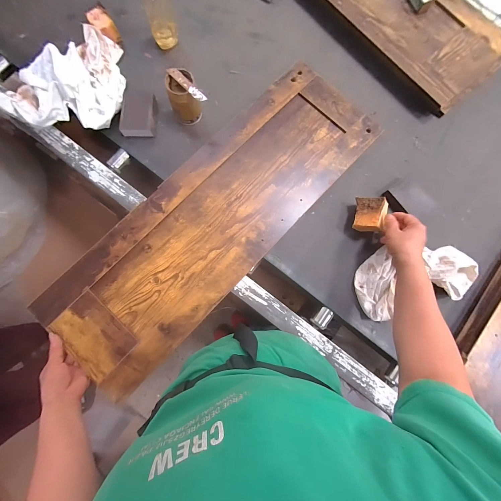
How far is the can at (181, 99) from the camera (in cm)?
52.6
